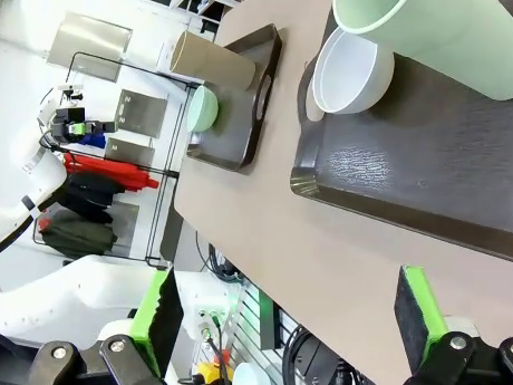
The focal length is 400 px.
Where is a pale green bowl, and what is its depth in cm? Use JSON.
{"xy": [203, 111], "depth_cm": 89.8}
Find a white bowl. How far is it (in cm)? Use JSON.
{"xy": [355, 68], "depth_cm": 47.7}
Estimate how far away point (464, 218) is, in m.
0.318
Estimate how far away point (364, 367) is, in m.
0.378
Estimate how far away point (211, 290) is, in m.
0.979
